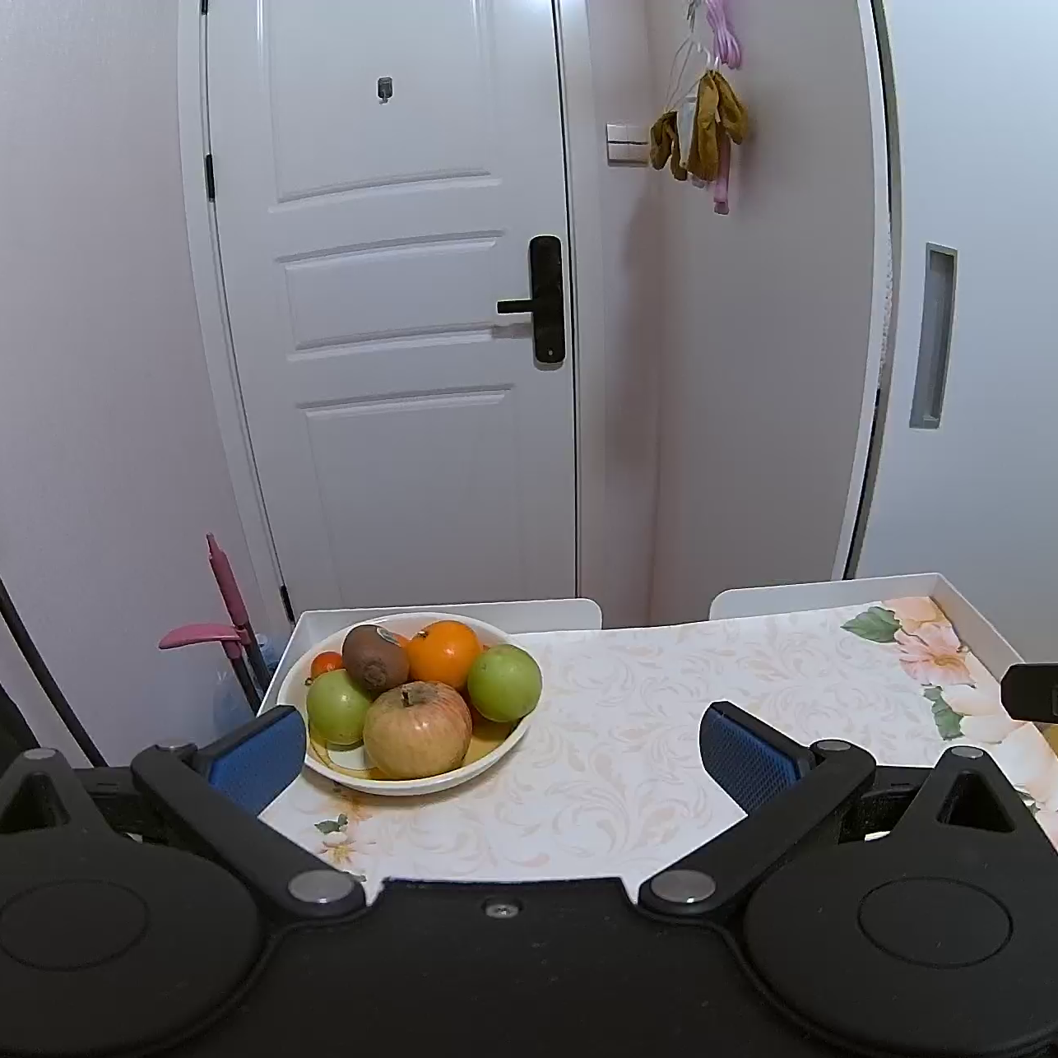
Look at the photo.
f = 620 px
(1) Real dimensions only: which is smaller, the kiwi or the yellow-red apple?
Solution: the kiwi
(2) In this image, would the black handle be right or left of the kiwi?
Solution: right
(3) In the image, should the black handle move up or down to reach the kiwi?
Solution: down
(4) Which vertical direction in the frame gets the yellow-red apple over to the black handle?
Solution: up
(5) The black handle is staying where it is; to get the yellow-red apple there, must it go farther from the camera or closer to it?
Solution: farther
